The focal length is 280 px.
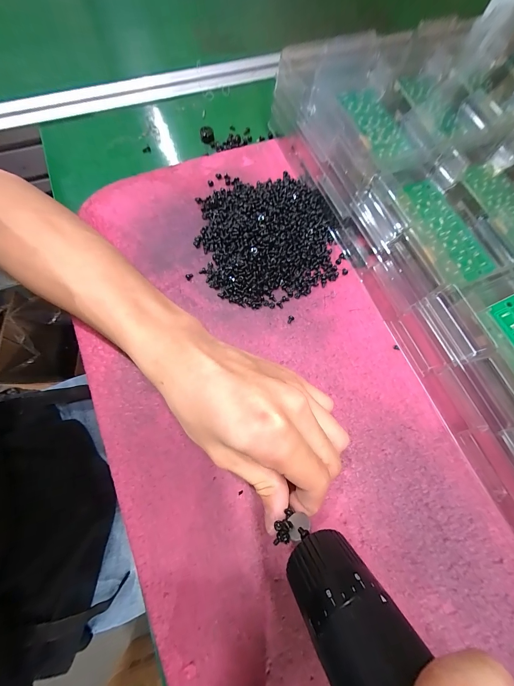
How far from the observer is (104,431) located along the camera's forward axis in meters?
0.205

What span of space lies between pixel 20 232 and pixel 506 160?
0.405 meters

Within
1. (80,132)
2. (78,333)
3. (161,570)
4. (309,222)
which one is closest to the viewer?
(161,570)

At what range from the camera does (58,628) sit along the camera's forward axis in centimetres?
29.0

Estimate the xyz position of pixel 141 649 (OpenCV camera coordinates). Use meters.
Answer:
(-0.296, 0.784, 0.714)

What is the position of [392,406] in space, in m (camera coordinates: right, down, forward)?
(0.108, 0.051, 0.222)

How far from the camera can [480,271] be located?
0.214 m

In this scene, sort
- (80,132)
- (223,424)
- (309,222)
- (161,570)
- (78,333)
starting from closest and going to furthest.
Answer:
(223,424)
(161,570)
(78,333)
(309,222)
(80,132)

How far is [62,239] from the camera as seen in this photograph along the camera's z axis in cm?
19.4

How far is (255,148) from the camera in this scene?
289mm

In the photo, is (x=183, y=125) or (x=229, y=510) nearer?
(x=229, y=510)

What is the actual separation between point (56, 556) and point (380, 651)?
1.233ft

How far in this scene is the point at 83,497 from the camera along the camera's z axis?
0.358m

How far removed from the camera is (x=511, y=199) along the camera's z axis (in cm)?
23.5

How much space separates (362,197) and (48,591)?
0.497 m

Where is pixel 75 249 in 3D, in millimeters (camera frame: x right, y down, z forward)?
(-125, -65, 192)

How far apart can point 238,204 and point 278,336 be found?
0.129 m

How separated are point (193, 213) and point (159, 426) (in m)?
0.193

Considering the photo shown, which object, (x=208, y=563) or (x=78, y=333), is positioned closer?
(x=208, y=563)

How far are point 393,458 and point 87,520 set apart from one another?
0.371 meters

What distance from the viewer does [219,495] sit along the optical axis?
19.7cm

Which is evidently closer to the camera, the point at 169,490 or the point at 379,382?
the point at 169,490

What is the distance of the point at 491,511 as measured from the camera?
20.4 cm
